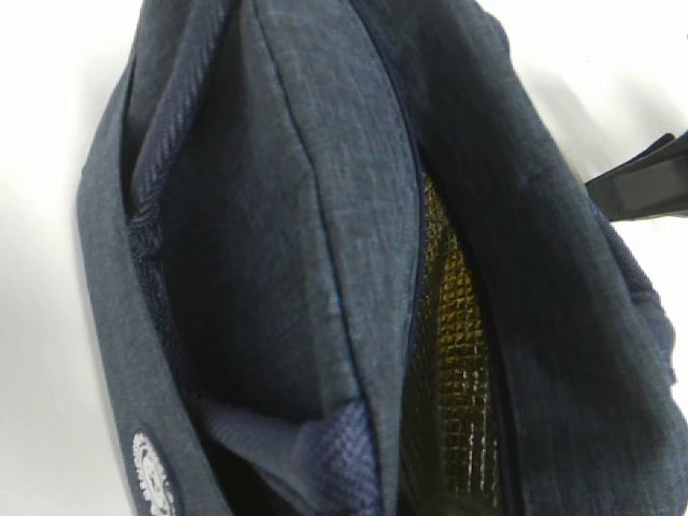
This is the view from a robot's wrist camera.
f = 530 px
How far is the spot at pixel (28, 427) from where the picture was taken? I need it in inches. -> 9.6 inches, roughly.
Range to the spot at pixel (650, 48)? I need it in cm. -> 52.3 centimeters, roughly.
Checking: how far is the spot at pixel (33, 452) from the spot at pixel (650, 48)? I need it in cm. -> They're about 59.6 centimeters apart.
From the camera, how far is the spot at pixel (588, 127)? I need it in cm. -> Roughly 45.2 centimeters.
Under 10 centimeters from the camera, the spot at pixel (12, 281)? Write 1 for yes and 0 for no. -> 0
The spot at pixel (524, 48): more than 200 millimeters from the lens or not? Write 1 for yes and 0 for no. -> 1
